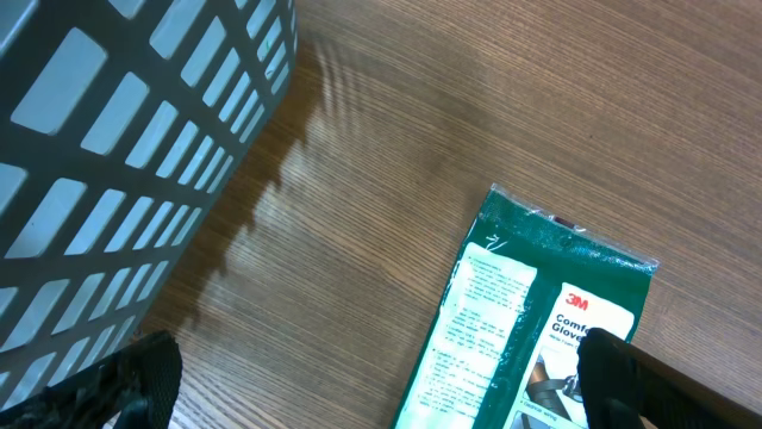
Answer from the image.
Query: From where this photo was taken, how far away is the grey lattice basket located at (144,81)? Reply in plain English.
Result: 122 millimetres or so.
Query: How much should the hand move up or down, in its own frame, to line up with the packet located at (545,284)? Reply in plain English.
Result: Shift 89 millimetres down.
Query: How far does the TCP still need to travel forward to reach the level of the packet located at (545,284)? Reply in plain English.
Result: It's 150 millimetres.
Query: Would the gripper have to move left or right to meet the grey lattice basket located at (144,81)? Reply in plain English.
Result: Easy: left.
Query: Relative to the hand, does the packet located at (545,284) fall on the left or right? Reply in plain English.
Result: Right, that's it.
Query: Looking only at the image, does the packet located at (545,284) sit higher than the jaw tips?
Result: Yes.
